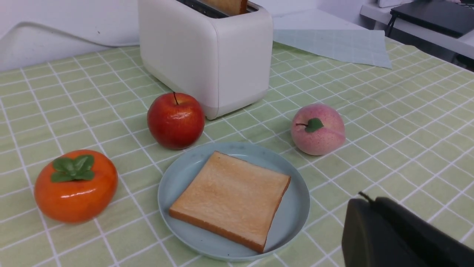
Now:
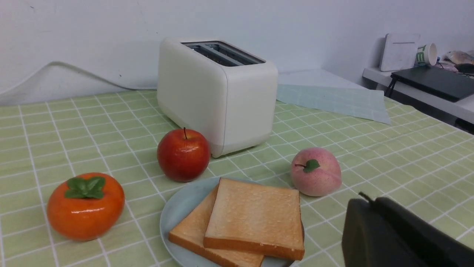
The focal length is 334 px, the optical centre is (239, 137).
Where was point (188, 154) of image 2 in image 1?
[180, 121]
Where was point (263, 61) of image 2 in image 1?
[256, 9]
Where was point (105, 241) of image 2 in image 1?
[102, 222]
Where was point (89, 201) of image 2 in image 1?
[78, 184]
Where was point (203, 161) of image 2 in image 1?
[198, 126]
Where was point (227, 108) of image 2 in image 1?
[220, 67]
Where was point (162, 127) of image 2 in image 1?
[150, 89]
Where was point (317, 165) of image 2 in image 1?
[320, 125]
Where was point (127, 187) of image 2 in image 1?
[120, 159]
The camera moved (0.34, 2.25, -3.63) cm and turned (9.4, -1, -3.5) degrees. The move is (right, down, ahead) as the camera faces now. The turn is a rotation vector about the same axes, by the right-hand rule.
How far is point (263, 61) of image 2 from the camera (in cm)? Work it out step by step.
In image 1: (256, 9)
Lens distortion: small
With the camera's turn undone = (256, 9) rotated by (-9.4, 1, 3.5) degrees = (267, 70)
Disparity in y = 70 - 61 = 9 px, too small to triangulate
Estimated depth ~ 54.9 cm
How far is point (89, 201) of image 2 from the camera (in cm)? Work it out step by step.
In image 1: (78, 184)
Lens distortion: small
With the camera's turn undone = (78, 184) rotated by (-9.4, 1, 3.5) degrees = (75, 231)
Disparity in y = 231 - 201 = 30 px
Pixels from centre = 231 - 137 = 94 px
Depth = (focal length * move down - pixels from centre * move ahead) / disparity = (334 * 2.25 - 94 * (-3.63)) / 30 = (751.5 - (-341.22)) / 30 = 1092.72 / 30 = 36.4 cm
